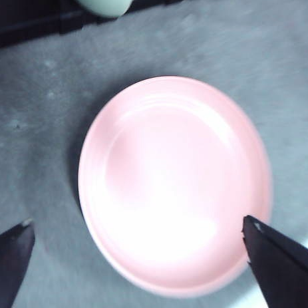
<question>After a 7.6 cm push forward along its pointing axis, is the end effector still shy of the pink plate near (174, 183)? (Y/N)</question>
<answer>Y</answer>
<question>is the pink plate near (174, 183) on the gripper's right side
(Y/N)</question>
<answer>Y</answer>
